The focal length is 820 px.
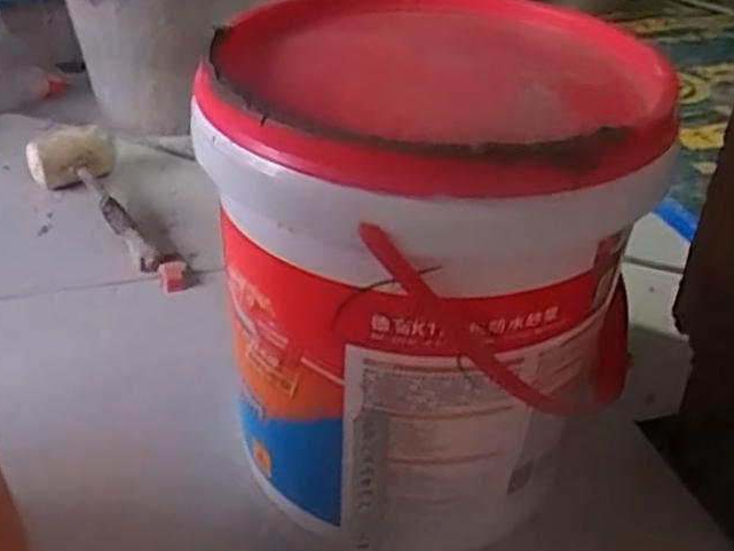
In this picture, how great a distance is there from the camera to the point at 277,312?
531 millimetres

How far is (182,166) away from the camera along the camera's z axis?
113.0cm

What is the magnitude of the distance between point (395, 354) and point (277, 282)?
0.087 metres

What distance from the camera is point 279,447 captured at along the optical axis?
0.612 metres

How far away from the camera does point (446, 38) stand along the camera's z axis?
2.035 feet

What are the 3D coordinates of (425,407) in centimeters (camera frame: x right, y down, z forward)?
(3.7, 8.4, 52.7)

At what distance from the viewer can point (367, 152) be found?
0.419m

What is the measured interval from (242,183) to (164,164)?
0.693 metres

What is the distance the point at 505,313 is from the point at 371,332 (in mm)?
80

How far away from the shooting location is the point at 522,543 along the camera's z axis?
65.6 cm

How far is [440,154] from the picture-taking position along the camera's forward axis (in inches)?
16.57

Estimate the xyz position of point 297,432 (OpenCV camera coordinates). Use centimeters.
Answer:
(-5.1, 11.3, 59.2)

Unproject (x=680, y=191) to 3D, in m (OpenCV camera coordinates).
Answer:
(0.420, -0.113, 1.115)

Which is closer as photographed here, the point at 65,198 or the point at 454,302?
the point at 454,302

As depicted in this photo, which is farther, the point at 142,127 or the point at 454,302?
the point at 142,127

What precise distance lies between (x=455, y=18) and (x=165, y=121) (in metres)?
0.601

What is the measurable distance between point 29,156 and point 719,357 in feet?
2.689

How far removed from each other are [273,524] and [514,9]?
450 mm

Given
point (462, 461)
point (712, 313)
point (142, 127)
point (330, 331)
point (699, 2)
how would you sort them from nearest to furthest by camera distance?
point (330, 331), point (462, 461), point (712, 313), point (142, 127), point (699, 2)

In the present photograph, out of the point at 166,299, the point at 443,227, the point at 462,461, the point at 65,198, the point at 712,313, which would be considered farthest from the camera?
the point at 65,198

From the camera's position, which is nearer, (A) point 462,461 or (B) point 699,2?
(A) point 462,461

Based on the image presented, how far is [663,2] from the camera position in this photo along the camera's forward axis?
5.793 feet

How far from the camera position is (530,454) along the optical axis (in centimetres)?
58.5
